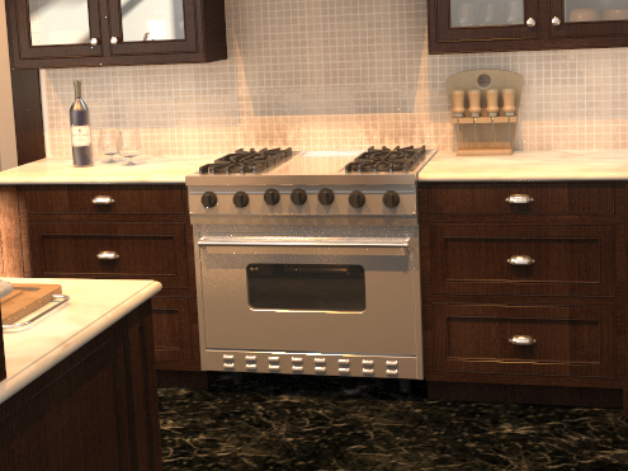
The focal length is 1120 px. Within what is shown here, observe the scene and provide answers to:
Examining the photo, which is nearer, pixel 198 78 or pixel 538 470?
pixel 538 470

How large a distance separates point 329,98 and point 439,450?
1.66 metres

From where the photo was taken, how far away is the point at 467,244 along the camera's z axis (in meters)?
4.27

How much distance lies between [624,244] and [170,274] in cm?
177

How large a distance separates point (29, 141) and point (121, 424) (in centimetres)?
293

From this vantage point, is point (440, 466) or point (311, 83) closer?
point (440, 466)

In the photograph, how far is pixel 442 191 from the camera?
424 centimetres

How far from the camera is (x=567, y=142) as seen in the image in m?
4.69

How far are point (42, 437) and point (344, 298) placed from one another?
229 centimetres

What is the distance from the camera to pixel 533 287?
13.9 ft

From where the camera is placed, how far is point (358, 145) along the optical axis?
16.1ft

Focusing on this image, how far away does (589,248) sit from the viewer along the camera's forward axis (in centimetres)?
417

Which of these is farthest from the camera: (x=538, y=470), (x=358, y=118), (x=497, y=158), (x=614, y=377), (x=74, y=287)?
(x=358, y=118)

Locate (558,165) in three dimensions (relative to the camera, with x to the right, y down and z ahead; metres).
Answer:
(0.93, -0.27, 4.28)

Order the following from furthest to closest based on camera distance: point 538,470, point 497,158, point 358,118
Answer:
point 358,118 → point 497,158 → point 538,470

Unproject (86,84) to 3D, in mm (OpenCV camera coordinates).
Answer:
(-1053, -700, 5123)

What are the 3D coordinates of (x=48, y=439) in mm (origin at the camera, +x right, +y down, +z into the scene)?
(-533, 409, 2257)

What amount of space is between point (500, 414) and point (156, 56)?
79.6 inches

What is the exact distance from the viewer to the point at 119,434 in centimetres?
260

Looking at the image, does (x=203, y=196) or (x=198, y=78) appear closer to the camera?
(x=203, y=196)

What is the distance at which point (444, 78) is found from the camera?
475 cm

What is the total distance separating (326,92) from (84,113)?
1.06m

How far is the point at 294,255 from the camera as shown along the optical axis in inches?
174
